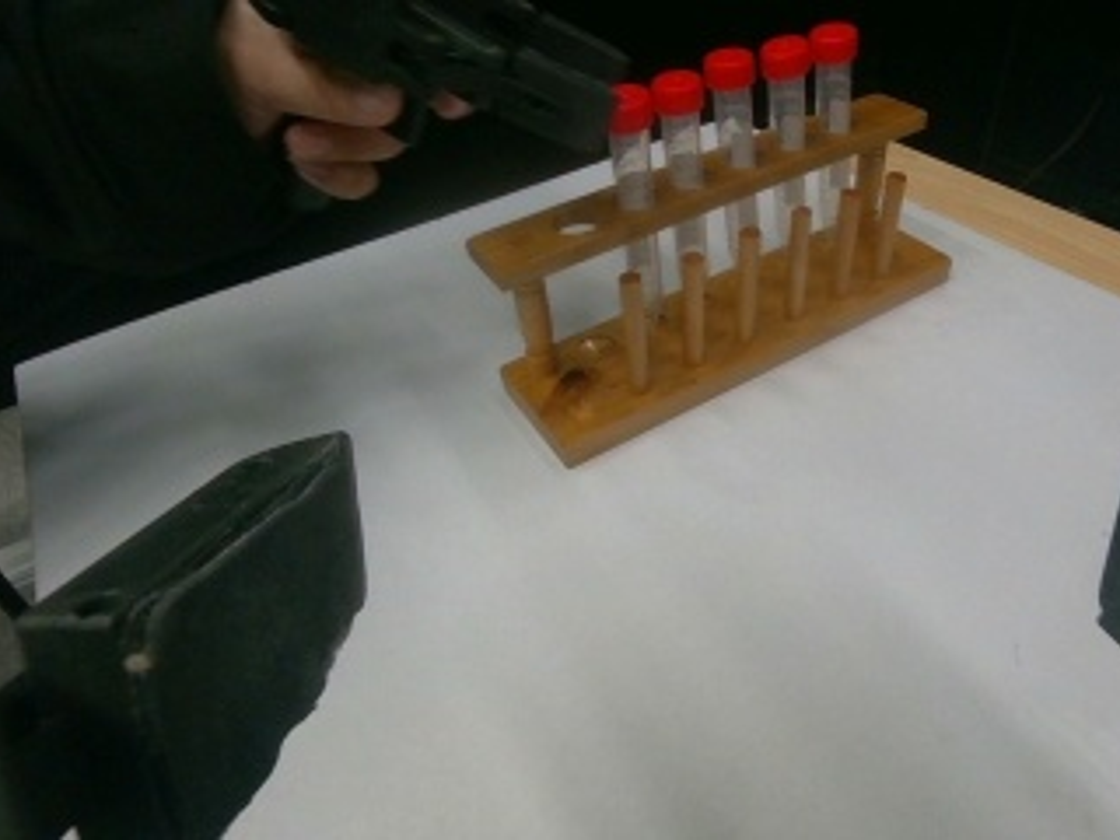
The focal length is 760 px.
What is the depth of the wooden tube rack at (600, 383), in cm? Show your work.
Real size ≈ 19.6 cm
Opposite edges: (525, 349), (901, 205)
Apparent size = sqrt((901 - 525)^2 + (349 - 205)^2) = 403 px
Distance = focal length * real size / apparent size = 760 * 19.6 / 403 = 37.0 cm
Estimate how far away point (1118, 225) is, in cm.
153.8
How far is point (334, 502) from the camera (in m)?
0.079
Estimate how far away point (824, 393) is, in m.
0.359
